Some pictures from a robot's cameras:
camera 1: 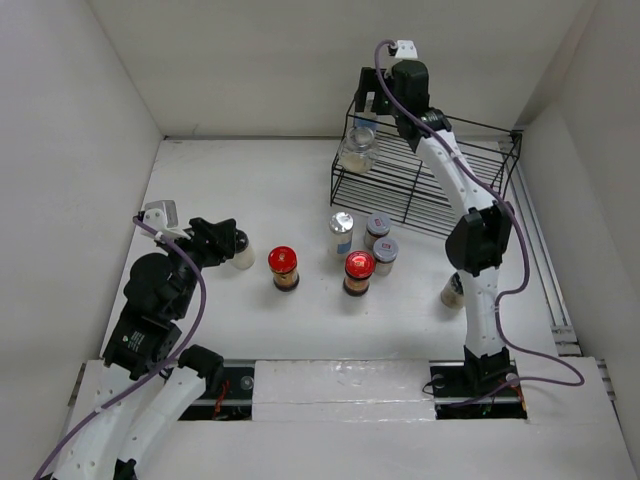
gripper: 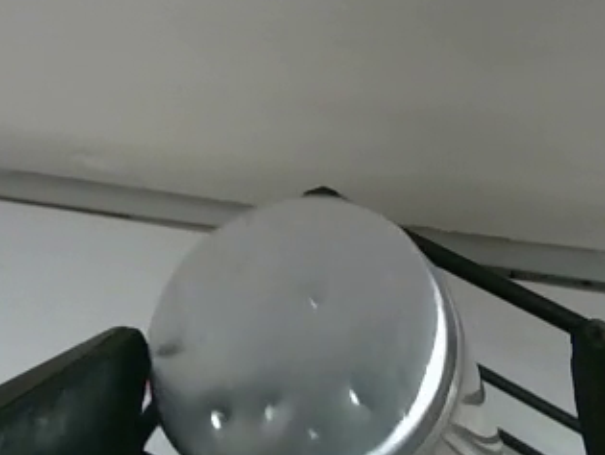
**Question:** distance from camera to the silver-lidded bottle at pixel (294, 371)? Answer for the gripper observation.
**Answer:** Approximately 13.4cm.

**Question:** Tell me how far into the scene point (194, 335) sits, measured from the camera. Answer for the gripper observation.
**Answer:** Approximately 14.4cm.

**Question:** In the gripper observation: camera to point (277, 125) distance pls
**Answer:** Approximately 42.2cm.

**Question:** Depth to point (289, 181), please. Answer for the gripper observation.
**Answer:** Approximately 47.9cm.

